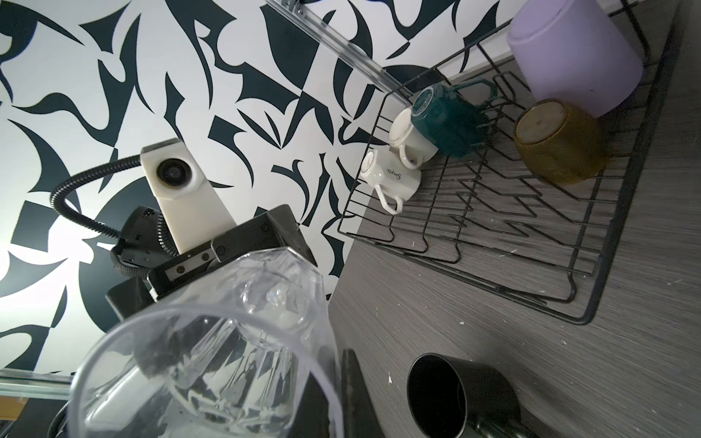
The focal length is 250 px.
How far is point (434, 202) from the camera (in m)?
0.494
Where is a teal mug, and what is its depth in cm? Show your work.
Location: (451, 122)
Endpoints: (413, 103), (487, 123)
Size in the image = sqrt((487 - 413)^2 + (123 - 103)^2) = 77 px
Real size ≈ 11.9 cm
Distance = focal length * real size / size in the image = 250 * 11.9 / 77 = 38.6 cm
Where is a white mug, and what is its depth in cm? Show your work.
Location: (395, 181)
Endpoints: (362, 163), (411, 196)
Size in the image = sqrt((411 - 362)^2 + (196 - 163)^2) = 59 px
Real size ≈ 12.0 cm
Distance = focal length * real size / size in the image = 250 * 12.0 / 59 = 50.8 cm
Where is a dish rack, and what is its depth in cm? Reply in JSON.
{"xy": [517, 234], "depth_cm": 33.2}
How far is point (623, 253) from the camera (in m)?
0.247
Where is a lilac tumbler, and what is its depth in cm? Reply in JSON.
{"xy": [580, 64], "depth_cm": 24.1}
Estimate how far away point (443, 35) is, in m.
0.523
